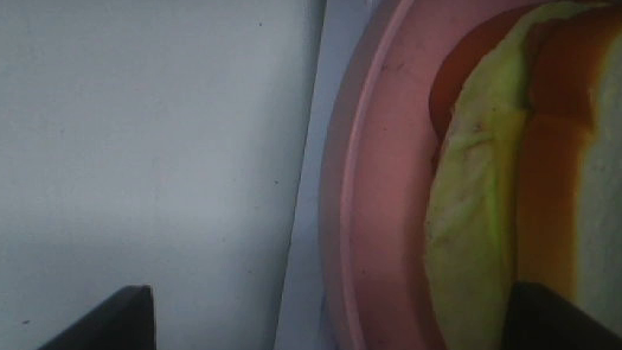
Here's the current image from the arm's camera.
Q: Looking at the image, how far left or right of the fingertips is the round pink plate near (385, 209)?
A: 0.7 in to the right
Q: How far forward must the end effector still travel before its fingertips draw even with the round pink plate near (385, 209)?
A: about 2.5 in
